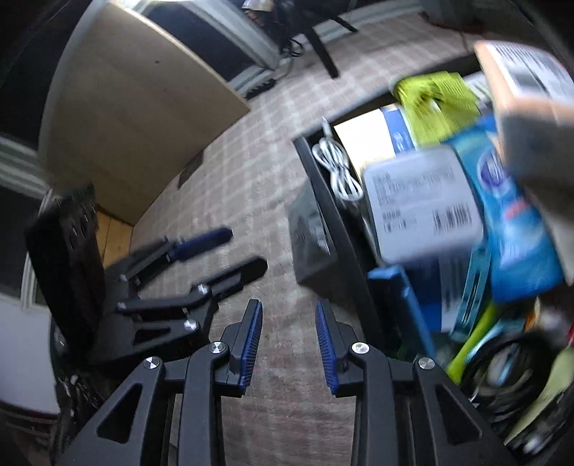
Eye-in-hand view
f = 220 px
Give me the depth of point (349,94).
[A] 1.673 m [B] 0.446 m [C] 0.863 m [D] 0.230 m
D
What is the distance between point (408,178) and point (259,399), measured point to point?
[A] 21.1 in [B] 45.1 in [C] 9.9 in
C
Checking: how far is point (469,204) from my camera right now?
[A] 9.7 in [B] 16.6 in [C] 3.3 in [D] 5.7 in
C
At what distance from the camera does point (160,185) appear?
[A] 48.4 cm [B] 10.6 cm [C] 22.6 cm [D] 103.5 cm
A
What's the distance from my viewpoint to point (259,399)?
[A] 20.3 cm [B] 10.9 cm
A
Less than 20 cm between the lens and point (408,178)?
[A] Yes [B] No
A
